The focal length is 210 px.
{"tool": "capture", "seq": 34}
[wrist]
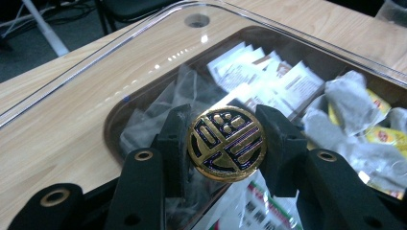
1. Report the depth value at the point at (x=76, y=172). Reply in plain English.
From the viewpoint of this photo, the point at (x=76, y=172) is 9.0 inches away.
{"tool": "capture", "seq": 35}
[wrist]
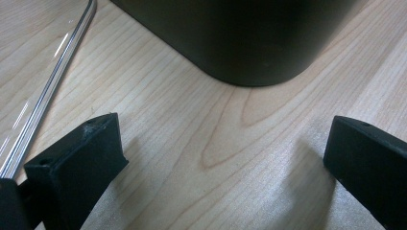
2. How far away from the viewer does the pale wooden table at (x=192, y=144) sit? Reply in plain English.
Looking through the camera, the pale wooden table at (x=192, y=144) is about 3.9 inches away.
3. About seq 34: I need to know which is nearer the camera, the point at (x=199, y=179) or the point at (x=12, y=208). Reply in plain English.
Depth-wise, of the point at (x=199, y=179) and the point at (x=12, y=208), the nearer is the point at (x=199, y=179).
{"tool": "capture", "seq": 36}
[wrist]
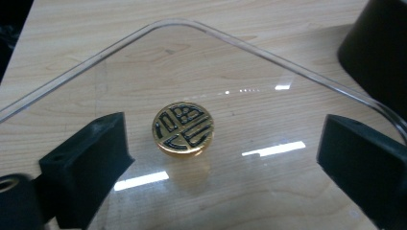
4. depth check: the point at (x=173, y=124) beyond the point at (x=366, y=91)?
no
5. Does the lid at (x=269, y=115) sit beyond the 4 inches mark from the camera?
yes
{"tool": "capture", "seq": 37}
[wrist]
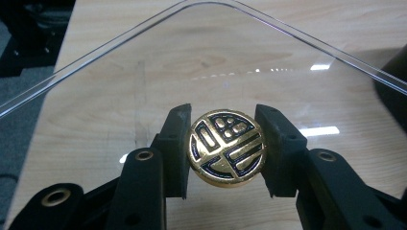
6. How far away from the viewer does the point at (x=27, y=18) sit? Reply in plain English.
The distance between the lens and the point at (x=27, y=18) is 38.1 inches.
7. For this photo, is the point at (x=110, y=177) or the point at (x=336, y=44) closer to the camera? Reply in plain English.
For the point at (x=110, y=177) versus the point at (x=336, y=44), closer to the camera is the point at (x=110, y=177).
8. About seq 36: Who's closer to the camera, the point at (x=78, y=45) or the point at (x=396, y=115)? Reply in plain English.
From the camera's viewpoint, the closer of the point at (x=78, y=45) and the point at (x=396, y=115) is the point at (x=396, y=115).
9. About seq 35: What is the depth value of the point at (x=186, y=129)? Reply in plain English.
The range from the camera to the point at (x=186, y=129) is 4.0 inches.
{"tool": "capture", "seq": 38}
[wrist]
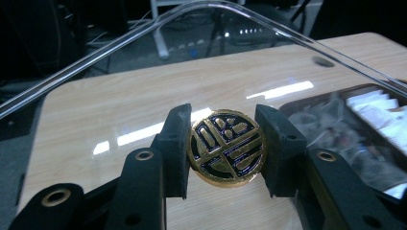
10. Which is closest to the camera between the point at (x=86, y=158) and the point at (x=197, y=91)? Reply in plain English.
Depth-wise, of the point at (x=86, y=158) and the point at (x=197, y=91), the nearer is the point at (x=86, y=158).
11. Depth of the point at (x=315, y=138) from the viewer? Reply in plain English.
The distance between the lens and the point at (x=315, y=138) is 9.3 inches.
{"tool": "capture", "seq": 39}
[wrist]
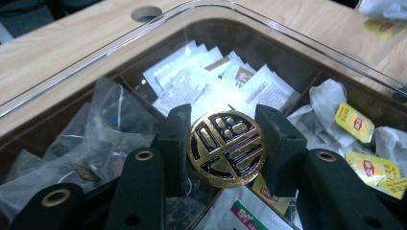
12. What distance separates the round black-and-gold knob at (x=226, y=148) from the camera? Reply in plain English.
The round black-and-gold knob at (x=226, y=148) appears at a camera distance of 3.5 inches.
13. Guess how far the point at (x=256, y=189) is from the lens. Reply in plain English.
As far as I can tell, the point at (x=256, y=189) is 5.3 inches from the camera.
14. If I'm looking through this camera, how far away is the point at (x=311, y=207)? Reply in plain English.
Relative to the camera, the point at (x=311, y=207) sits at a depth of 2.6 inches.
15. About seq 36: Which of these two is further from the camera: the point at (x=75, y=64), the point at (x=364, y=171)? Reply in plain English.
Of the point at (x=75, y=64) and the point at (x=364, y=171), the more remote from the camera is the point at (x=75, y=64).
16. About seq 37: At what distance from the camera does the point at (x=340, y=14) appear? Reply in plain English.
The distance from the camera to the point at (x=340, y=14) is 10.5 inches.
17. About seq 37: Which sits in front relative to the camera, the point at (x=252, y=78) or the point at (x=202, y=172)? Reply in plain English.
Comparing the point at (x=252, y=78) with the point at (x=202, y=172), the nearer to the camera is the point at (x=202, y=172).
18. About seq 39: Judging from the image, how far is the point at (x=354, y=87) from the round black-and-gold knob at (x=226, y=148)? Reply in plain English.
Taking depth into account, the point at (x=354, y=87) and the round black-and-gold knob at (x=226, y=148) are 5.8 inches apart.
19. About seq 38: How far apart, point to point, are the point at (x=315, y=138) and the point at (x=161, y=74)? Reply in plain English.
The vector from the point at (x=315, y=138) to the point at (x=161, y=74) has a length of 11.5 inches.
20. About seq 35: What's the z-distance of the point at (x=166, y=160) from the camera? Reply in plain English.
The distance from the camera to the point at (x=166, y=160) is 3.7 inches.
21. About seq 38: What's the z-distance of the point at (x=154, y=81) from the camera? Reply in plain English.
In camera coordinates, the point at (x=154, y=81) has a depth of 15.5 inches.
